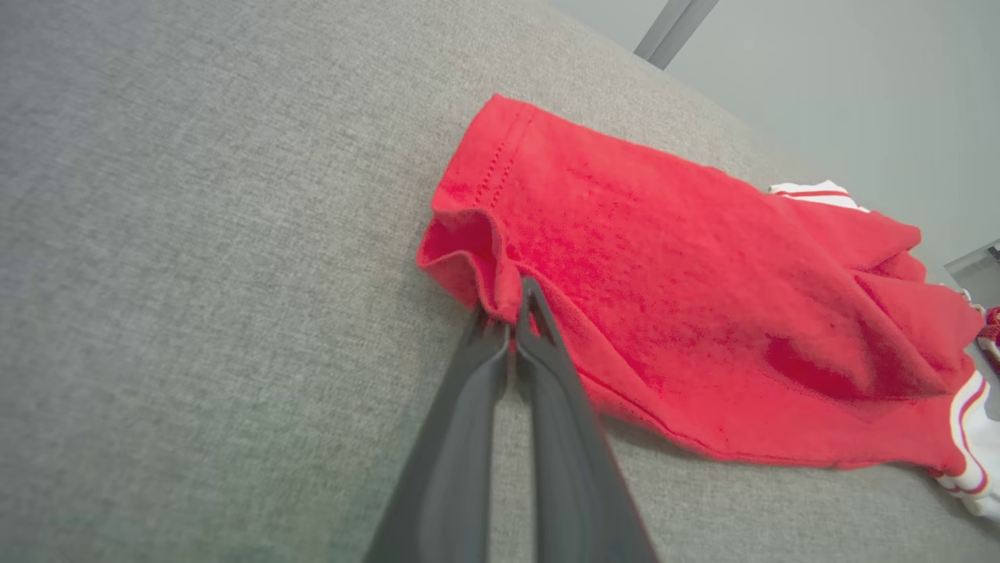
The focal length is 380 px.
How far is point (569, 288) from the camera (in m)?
0.122
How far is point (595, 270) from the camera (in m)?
0.123
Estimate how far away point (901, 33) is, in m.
0.566
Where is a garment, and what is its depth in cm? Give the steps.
Location: (766, 338)
Edges: (684, 446), (753, 188)
Apparent size = √((753 - 684)² + (446 - 188)²) = 267 px
Actual size ≈ 9.6 cm
Distance from the camera = focal length × actual size / apparent size = 380 × 9.6 / 267 = 13.7 cm
